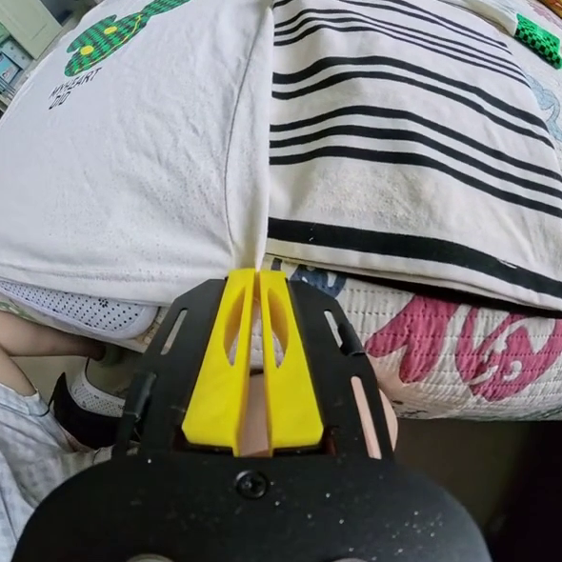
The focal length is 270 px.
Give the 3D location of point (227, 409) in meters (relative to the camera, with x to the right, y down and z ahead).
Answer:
(-0.013, 0.033, 0.064)

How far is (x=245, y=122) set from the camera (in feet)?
0.68

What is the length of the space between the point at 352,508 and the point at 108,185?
0.29 m

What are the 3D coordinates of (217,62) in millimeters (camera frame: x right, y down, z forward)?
(-67, -253, 243)

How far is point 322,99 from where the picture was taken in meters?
0.20

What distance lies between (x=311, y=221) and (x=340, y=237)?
2.3 centimetres

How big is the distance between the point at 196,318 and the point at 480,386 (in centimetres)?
24.7

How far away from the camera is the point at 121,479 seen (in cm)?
4.0

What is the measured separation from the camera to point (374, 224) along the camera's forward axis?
0.585ft

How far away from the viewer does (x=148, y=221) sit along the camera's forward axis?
0.21m

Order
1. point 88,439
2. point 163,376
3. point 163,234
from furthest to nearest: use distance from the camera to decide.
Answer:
point 88,439 → point 163,234 → point 163,376

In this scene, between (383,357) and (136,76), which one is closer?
(383,357)

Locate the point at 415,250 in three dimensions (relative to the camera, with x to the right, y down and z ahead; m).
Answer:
(0.091, -0.020, 0.168)

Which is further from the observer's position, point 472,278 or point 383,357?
point 383,357

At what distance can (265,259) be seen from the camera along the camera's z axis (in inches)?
8.20

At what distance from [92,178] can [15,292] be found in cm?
19.6

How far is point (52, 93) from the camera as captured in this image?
0.962 feet

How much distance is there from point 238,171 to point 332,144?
7.7cm

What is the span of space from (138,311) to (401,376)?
0.24 metres

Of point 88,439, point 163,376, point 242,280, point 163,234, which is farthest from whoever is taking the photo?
point 88,439

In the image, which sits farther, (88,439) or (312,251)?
(88,439)

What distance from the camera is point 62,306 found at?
0.766 ft

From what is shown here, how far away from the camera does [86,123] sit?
25.1 centimetres
